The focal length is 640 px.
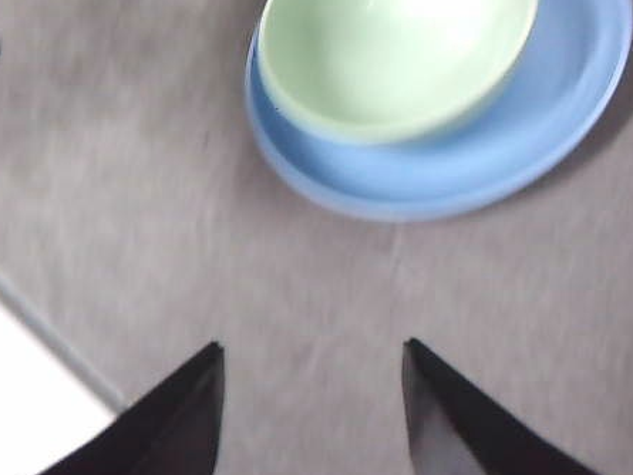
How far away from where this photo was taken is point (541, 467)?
0.261 feet

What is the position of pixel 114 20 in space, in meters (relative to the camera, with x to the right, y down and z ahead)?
(-0.145, -0.156, 0.455)

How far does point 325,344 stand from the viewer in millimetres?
326

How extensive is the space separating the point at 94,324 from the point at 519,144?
25.9 cm

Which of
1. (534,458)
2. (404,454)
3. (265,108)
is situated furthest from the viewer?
(265,108)

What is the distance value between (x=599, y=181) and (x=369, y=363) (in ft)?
0.45

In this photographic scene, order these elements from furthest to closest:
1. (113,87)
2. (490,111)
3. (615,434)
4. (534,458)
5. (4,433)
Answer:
(113,87), (4,433), (490,111), (615,434), (534,458)

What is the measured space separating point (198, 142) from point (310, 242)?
0.10 metres

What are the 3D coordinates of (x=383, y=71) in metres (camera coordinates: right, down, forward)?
(0.037, -0.092, 0.354)

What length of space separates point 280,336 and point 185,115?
0.16 metres

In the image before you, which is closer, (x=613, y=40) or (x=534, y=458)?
(x=534, y=458)

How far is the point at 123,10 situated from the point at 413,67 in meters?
0.23

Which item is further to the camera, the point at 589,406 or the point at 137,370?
the point at 137,370

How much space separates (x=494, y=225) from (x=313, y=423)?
13.0 centimetres

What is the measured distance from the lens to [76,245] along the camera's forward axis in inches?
15.92

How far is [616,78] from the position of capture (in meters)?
0.29

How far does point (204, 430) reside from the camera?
4.20 inches

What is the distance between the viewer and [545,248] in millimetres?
300

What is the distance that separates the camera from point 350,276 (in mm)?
332

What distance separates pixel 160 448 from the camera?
0.09 metres

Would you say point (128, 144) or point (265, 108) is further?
point (128, 144)

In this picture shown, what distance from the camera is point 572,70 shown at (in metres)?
0.31

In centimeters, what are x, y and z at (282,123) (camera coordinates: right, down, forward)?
(-1.9, -6.4, 35.6)
